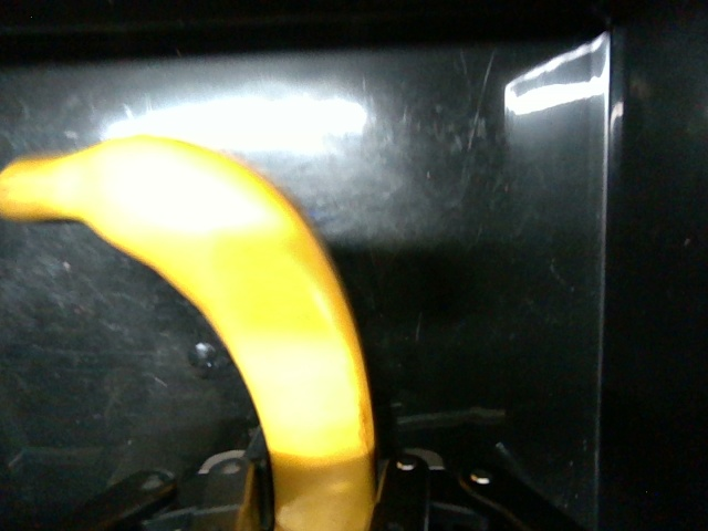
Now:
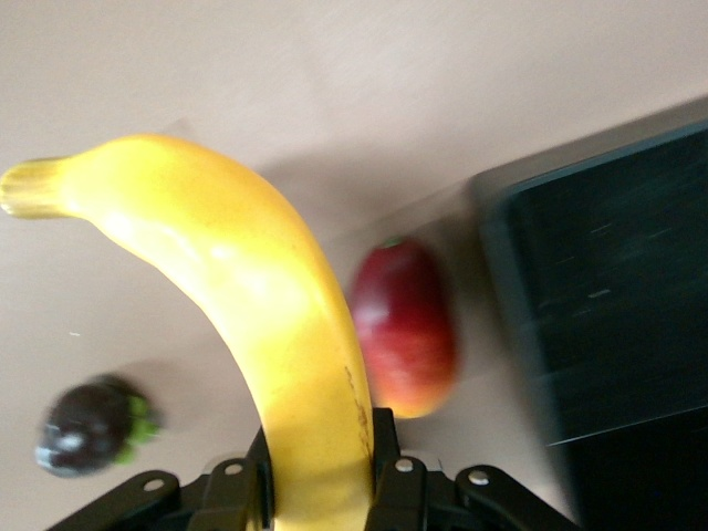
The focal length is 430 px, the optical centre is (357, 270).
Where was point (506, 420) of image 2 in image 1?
out of view
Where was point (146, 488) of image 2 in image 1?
on the gripper
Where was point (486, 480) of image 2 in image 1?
on the gripper
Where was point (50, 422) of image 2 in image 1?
out of view
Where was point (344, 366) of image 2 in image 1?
moved
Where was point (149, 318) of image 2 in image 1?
out of view
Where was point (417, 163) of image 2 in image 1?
out of view
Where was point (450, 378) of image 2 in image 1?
out of view
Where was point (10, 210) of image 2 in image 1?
moved
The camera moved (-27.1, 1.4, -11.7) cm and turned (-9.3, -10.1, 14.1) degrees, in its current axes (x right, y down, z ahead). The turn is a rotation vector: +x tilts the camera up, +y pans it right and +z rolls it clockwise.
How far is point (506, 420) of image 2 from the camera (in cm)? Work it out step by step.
Match in image 1: out of view, so can't triangulate
Estimated depth ≈ 32.6 cm
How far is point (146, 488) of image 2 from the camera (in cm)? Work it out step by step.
Match in image 1: it moves with the camera, so can't triangulate
Estimated depth ≈ 10.5 cm
